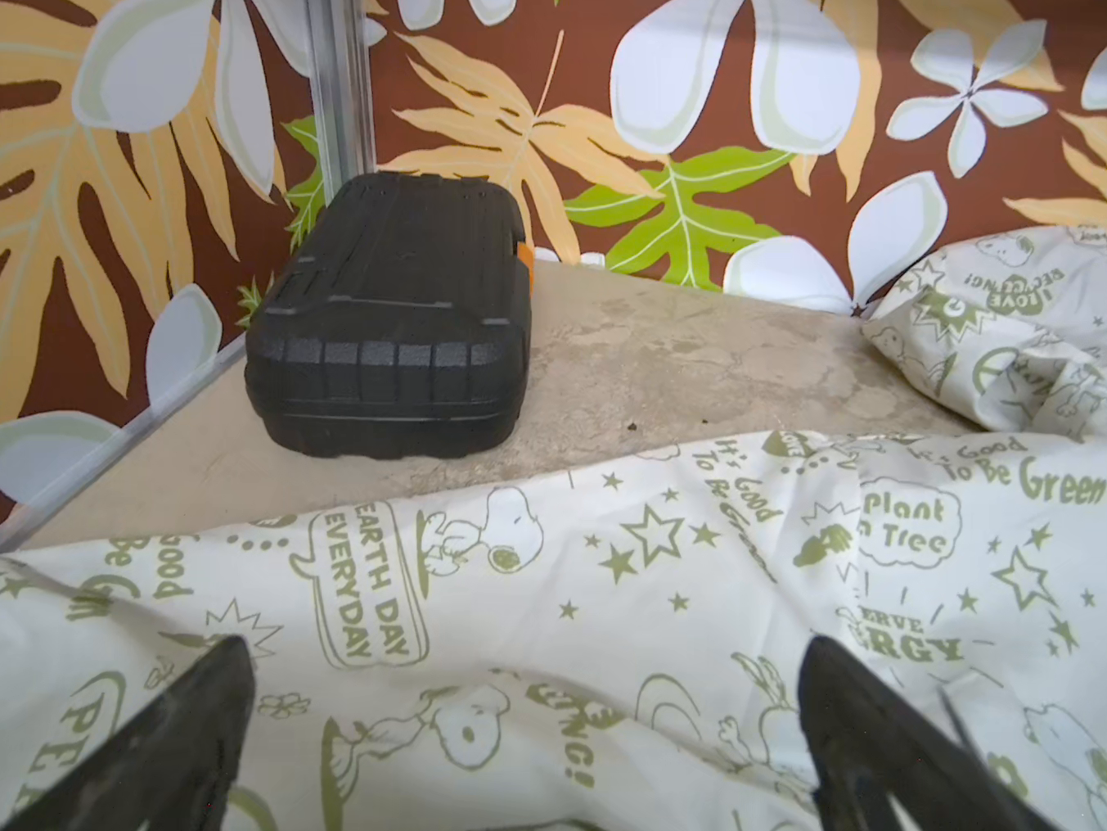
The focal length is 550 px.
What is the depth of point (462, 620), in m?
0.215
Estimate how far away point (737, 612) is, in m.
0.212
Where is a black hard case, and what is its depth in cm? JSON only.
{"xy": [391, 327], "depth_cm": 26.2}
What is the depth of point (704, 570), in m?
0.224
